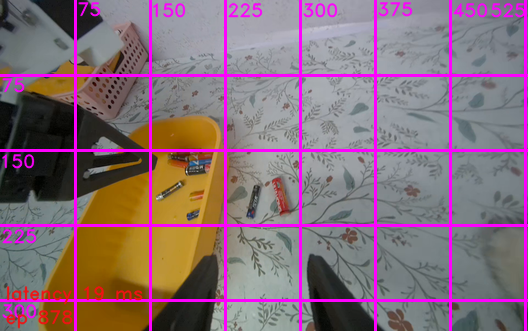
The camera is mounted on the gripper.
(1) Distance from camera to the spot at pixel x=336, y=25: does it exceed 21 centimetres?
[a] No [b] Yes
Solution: [b]
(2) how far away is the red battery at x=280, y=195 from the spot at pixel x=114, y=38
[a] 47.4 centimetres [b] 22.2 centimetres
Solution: [b]
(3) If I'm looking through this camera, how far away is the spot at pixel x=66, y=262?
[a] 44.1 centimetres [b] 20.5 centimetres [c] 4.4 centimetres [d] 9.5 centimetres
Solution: [b]
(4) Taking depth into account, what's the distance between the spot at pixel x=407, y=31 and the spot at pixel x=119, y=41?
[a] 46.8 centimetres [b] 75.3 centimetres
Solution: [a]
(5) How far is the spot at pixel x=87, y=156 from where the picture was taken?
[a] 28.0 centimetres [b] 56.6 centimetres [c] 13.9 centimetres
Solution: [c]
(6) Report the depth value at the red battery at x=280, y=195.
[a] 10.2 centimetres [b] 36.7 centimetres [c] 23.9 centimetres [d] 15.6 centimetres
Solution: [c]
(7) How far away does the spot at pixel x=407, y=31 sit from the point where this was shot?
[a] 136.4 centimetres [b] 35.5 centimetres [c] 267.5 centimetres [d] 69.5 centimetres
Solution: [b]
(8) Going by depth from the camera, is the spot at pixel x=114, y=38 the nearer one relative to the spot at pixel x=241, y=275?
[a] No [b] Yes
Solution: [b]
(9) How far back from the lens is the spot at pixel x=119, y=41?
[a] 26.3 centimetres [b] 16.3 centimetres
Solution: [b]
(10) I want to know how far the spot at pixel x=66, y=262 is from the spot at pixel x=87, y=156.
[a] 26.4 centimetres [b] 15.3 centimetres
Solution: [b]
